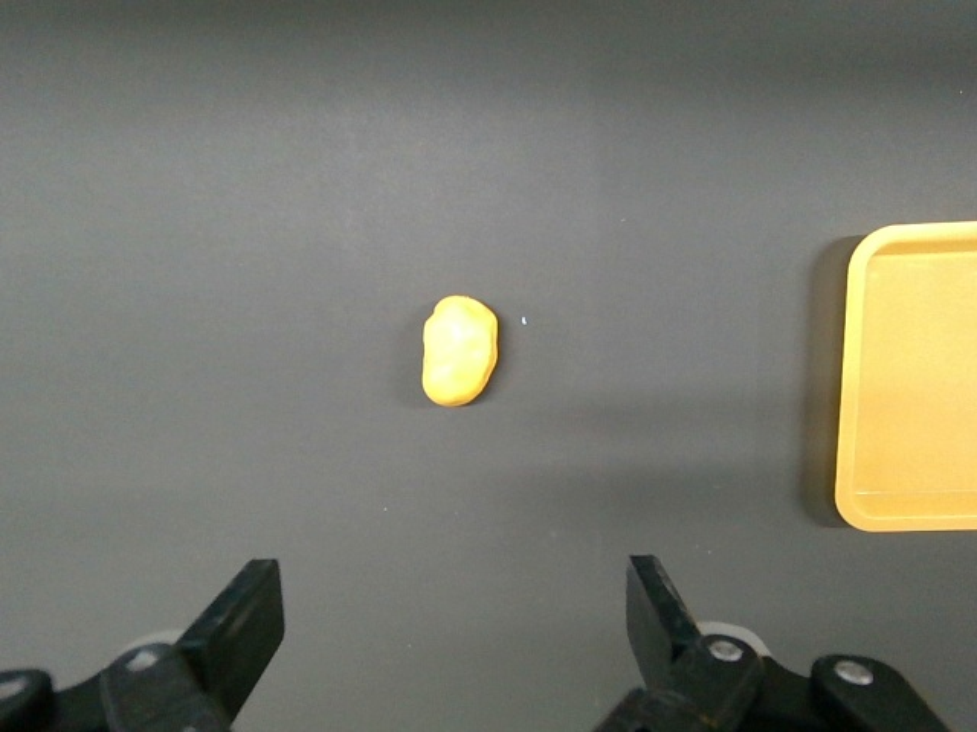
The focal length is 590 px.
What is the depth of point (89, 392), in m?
0.546
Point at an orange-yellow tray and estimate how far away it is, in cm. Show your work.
Position in the image: (907, 427)
Edges: (906, 226), (906, 529)
Apparent size = 529 - 226 = 303 px
Actual size ≈ 26.1 cm
Distance from the camera = focal length × actual size / apparent size = 590 × 26.1 / 303 = 50.8 cm
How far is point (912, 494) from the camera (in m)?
0.530
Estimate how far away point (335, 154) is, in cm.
50.5
